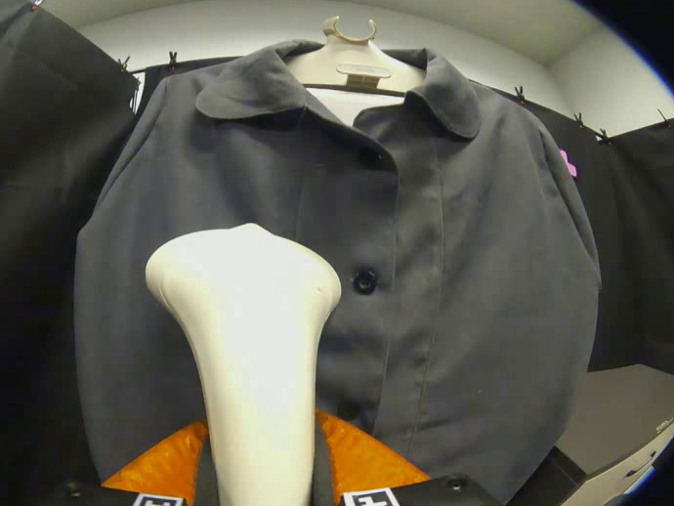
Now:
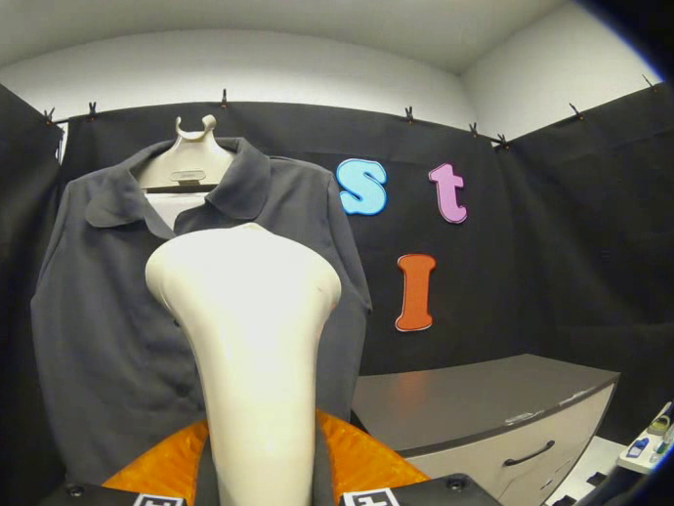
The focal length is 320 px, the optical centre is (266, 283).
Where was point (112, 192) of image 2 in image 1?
[242, 80]
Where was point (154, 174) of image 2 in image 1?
[305, 69]
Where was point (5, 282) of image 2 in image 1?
[60, 235]
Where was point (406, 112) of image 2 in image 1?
[517, 92]
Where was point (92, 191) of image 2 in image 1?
[204, 82]
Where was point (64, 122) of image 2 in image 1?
[141, 72]
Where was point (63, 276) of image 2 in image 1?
[142, 195]
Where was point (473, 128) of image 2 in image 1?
[578, 118]
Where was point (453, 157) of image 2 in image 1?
[564, 145]
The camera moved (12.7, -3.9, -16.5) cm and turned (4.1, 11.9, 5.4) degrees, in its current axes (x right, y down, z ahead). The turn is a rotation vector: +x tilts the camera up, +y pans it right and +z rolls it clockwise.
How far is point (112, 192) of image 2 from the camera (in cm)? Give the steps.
In image 1: (242, 80)
Lens distortion: too large to triangulate
Depth: about 38.8 cm
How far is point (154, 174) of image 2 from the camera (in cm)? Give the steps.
In image 1: (305, 69)
Lens distortion: too large to triangulate
Depth: about 42.7 cm
